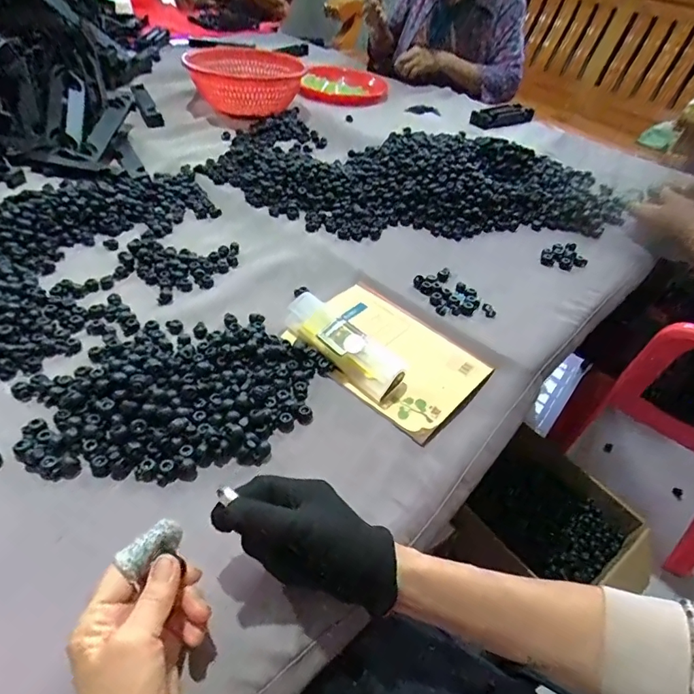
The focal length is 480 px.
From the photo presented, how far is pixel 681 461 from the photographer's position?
1118 mm

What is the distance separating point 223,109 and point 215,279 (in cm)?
59.8

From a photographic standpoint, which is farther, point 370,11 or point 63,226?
point 370,11

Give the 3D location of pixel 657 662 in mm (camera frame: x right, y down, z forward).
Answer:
(203, 207, 312)

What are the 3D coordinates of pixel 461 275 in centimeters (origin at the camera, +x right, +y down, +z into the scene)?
(15.6, -9.8, 65.1)

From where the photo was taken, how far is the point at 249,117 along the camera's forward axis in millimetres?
1024

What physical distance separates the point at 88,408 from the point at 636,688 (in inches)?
18.76

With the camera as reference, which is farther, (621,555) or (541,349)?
(621,555)

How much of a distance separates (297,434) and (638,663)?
307 millimetres

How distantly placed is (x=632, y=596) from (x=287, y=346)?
382mm

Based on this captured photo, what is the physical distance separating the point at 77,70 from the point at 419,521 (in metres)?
1.048

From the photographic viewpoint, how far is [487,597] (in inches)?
12.86

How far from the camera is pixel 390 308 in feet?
1.985

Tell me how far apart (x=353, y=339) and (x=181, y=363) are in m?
0.182

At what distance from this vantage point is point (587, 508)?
0.859 m

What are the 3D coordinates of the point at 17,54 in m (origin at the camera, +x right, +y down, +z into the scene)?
(-0.594, -0.527, 0.858)

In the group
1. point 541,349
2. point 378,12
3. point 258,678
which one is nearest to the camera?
point 258,678

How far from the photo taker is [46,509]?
383mm

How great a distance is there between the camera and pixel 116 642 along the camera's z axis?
26.2 cm

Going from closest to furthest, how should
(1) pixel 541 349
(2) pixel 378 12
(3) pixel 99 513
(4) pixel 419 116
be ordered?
(3) pixel 99 513, (1) pixel 541 349, (4) pixel 419 116, (2) pixel 378 12

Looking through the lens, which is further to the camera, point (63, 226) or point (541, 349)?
point (63, 226)

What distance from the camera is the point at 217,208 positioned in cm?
78.0

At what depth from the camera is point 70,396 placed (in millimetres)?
452
